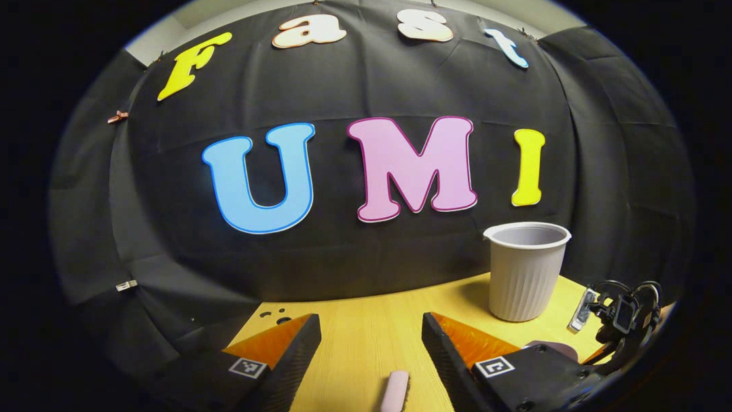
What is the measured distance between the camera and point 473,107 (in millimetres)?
459

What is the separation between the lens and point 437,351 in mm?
90

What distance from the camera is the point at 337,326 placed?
49.8 cm

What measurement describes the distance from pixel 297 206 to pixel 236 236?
19.5cm

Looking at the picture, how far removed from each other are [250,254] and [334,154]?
0.36m

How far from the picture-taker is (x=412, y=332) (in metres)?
0.45

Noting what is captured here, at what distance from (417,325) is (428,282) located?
16.0 cm

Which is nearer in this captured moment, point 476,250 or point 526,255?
point 526,255

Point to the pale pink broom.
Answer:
(390,404)

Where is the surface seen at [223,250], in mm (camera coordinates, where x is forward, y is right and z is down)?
(483, -386, 131)

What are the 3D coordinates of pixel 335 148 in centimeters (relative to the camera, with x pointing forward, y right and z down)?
(45.7, -6.6, -14.4)

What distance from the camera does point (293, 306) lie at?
22.98 inches

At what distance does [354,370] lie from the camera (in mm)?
334

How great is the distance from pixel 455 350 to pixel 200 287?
27.80 inches

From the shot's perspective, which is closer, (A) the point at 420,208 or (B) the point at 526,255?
(B) the point at 526,255

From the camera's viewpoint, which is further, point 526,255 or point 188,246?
point 188,246

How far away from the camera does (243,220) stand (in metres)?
0.47

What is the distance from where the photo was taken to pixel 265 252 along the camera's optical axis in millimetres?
506
